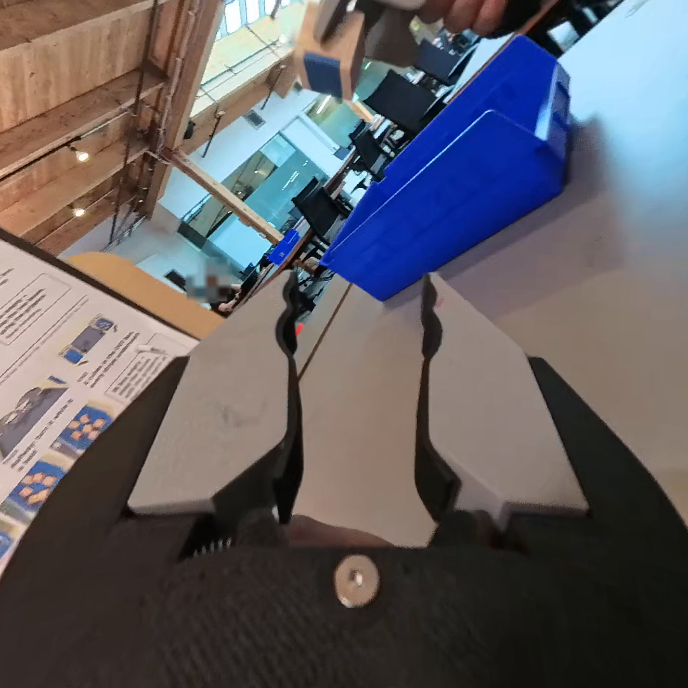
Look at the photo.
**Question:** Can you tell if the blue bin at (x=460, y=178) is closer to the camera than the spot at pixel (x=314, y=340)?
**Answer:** yes

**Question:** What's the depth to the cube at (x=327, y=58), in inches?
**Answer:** 9.3 in

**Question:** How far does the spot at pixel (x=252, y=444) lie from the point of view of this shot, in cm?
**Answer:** 7.5 cm

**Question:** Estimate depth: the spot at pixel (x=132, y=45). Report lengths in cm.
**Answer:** 426.7 cm

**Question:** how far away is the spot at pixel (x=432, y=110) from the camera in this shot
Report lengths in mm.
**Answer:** 1896 mm

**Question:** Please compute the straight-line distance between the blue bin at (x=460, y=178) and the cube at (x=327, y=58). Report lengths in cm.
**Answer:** 15.9 cm

